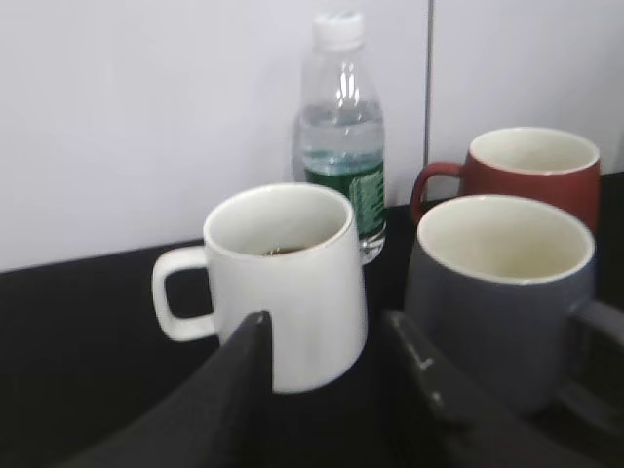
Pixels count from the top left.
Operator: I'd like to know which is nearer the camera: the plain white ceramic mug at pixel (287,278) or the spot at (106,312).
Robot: the plain white ceramic mug at pixel (287,278)
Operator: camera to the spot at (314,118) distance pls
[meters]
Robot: 0.308 m
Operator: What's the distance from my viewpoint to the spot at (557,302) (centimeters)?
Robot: 19.9 cm
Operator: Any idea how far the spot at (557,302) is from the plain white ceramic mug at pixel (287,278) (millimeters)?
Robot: 115 mm
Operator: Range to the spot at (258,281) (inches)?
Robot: 8.7 in
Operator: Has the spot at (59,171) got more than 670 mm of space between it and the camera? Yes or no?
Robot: no
